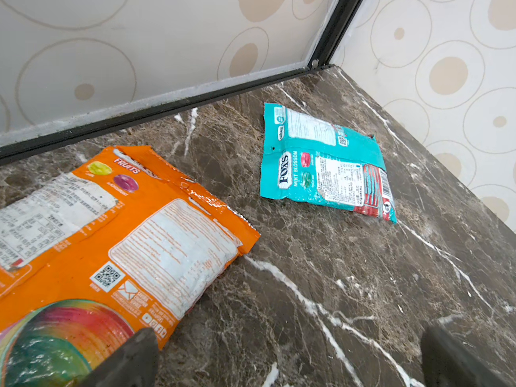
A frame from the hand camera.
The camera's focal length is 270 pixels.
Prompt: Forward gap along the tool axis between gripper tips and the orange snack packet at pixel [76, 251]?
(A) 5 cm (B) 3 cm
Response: (A) 5 cm

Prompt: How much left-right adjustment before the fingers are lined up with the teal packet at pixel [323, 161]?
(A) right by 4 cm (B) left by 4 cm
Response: (A) right by 4 cm

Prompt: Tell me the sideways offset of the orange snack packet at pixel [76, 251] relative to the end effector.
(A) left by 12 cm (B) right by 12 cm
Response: (A) left by 12 cm

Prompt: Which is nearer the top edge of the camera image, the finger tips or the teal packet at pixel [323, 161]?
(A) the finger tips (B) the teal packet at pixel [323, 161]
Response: (B) the teal packet at pixel [323, 161]

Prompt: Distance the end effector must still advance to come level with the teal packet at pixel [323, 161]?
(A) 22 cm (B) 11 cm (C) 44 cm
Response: (A) 22 cm

